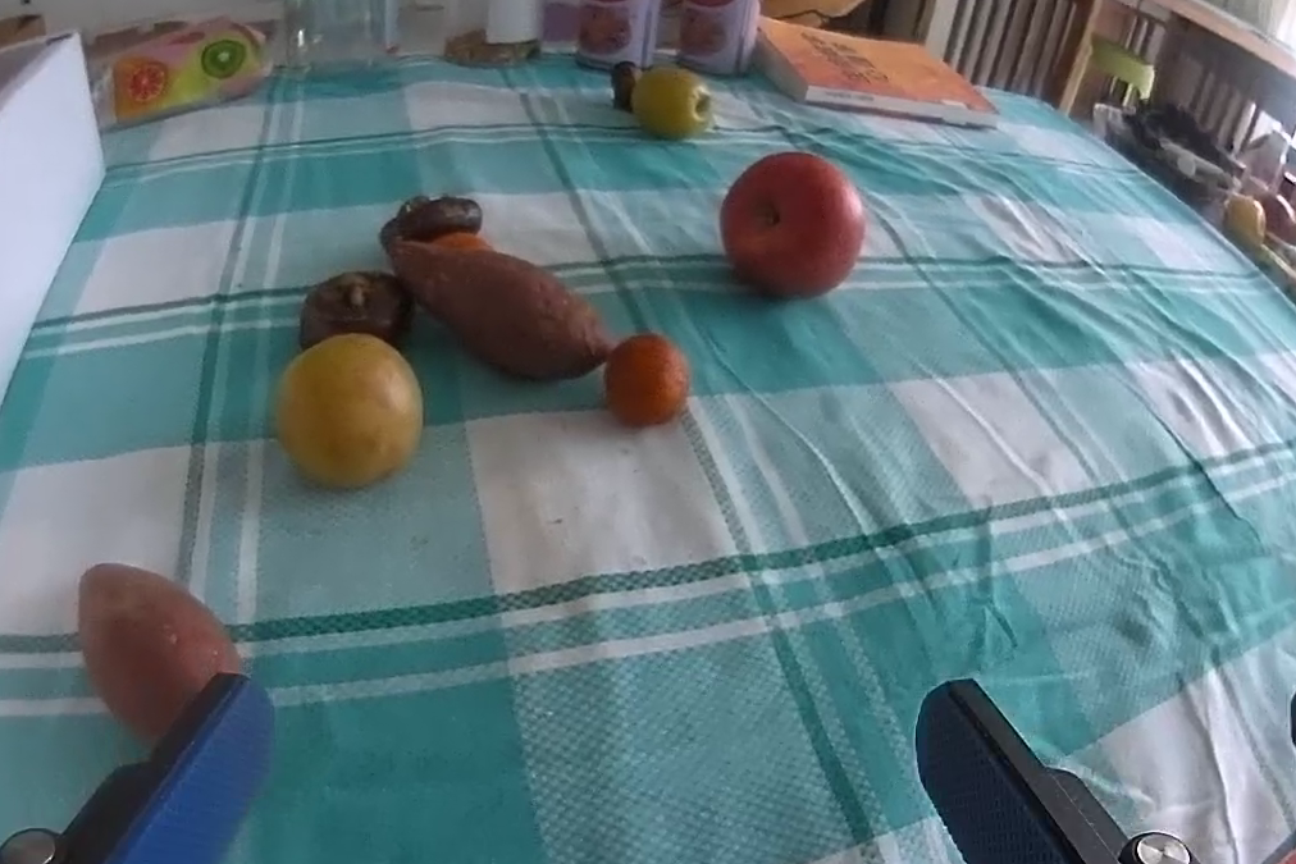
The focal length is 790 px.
Query: To end up at the sweet potato, should the small tangerine be nudged left or right?
Result: left
Query: Is the small tangerine more than 6.1 cm wide from edge to edge? Answer yes or no.
Result: No.
Query: Would carrying the sweet potato to the small tangerine move it farther from the camera or closer to the camera?
Result: farther
Query: is the small tangerine down or up from the sweet potato in the frame
Result: up
